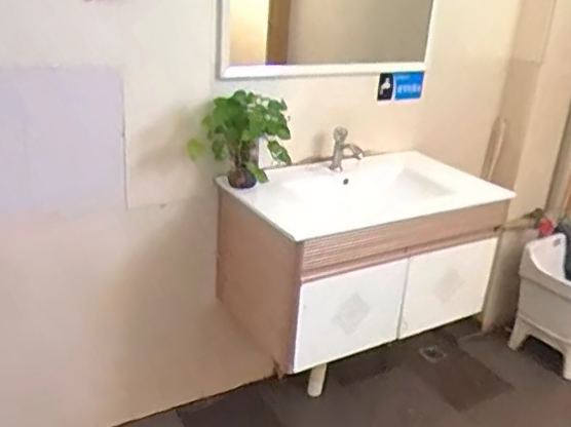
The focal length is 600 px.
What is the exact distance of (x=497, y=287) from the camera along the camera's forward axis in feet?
7.132

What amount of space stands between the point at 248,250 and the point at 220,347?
33.7cm

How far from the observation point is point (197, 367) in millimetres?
1764

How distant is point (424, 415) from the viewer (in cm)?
205.2

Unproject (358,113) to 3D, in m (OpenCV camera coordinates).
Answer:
(0.199, -0.272, 1.639)

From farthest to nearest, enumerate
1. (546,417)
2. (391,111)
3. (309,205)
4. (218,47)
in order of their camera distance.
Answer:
(546,417) > (391,111) > (309,205) > (218,47)

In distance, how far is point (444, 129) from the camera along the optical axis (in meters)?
1.840

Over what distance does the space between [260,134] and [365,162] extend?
1.273 ft

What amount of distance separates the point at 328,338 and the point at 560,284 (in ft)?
3.274

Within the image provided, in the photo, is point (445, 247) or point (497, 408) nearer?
point (445, 247)

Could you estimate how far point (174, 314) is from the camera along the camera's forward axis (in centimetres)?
169.9

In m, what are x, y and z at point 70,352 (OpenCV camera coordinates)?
(-0.587, 0.380, 1.649)

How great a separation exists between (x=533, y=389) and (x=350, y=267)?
1061mm

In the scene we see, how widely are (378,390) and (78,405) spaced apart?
0.969m

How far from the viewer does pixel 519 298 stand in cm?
208.3

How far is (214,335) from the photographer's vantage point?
5.687 feet

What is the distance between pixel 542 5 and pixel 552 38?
4.36 inches

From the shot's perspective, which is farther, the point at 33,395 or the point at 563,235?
the point at 563,235

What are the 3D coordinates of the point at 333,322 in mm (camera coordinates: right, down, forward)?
(119, 273, 1509)

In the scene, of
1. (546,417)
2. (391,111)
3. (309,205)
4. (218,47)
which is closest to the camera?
(218,47)

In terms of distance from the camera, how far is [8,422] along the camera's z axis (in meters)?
1.552

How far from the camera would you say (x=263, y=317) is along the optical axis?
5.671 ft

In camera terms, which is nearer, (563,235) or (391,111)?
(391,111)
